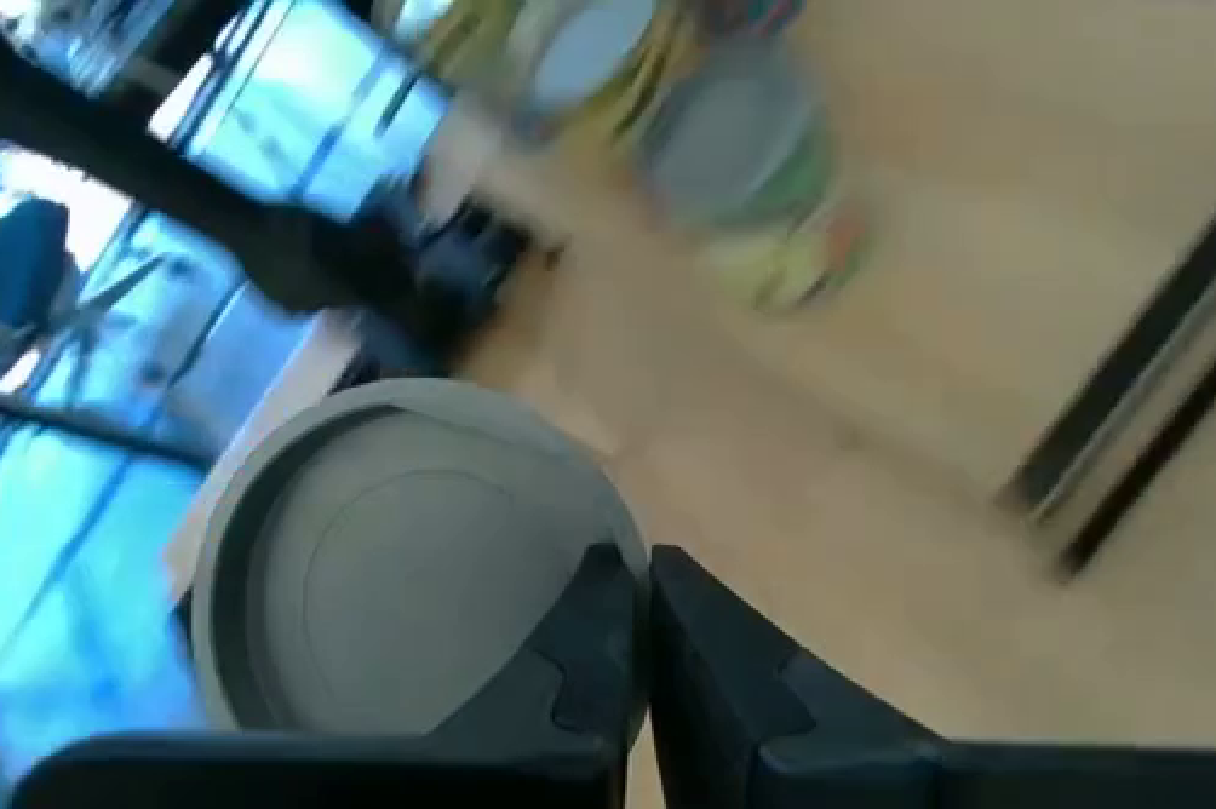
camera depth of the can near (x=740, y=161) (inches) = 10.3
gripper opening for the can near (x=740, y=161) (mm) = 54
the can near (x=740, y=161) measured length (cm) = 9.8
